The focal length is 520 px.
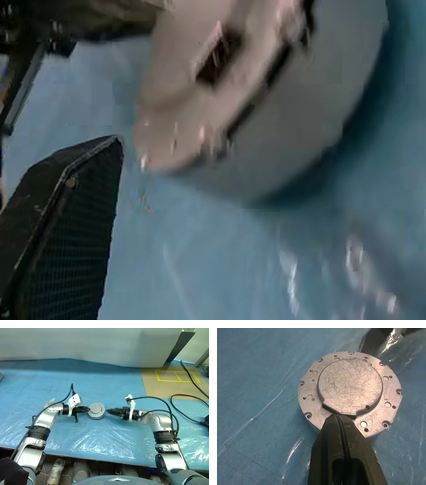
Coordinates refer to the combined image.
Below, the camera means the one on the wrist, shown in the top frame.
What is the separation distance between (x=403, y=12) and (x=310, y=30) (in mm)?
46

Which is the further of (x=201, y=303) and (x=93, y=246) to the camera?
(x=201, y=303)

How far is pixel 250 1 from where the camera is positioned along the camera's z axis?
0.146 metres

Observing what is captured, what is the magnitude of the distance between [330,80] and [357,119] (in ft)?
0.091

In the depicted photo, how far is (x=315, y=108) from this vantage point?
14.0cm

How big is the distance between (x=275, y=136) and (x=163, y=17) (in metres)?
0.078

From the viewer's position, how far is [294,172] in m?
0.152

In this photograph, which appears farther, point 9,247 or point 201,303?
point 201,303

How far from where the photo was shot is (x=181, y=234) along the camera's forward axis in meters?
0.219

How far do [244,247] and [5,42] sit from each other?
13.7 centimetres

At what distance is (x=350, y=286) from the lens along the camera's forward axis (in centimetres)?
14.6

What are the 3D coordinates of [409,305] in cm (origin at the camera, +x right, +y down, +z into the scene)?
(4.9, 3.6, 13.1)

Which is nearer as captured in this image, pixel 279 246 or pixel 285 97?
pixel 285 97

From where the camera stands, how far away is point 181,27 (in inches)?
6.87

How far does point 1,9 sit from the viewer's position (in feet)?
0.706

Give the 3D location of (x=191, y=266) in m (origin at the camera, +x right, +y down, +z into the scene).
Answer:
(-0.008, 0.041, 0.205)

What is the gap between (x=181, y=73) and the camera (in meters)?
0.161

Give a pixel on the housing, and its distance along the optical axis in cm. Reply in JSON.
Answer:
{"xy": [321, 71], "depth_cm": 13.6}
